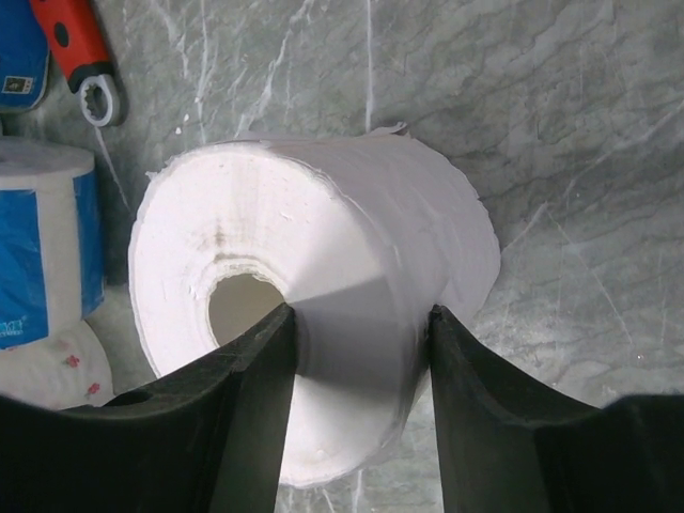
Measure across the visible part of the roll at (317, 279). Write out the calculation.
True size ≈ 9.7 cm
Edge pixels: (176, 158), (423, 371)
Size in pixels = √((423 − 176)² + (371 − 158)²) = 326 px
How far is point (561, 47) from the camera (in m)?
0.177
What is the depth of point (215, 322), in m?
0.153
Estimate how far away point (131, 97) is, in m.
0.280
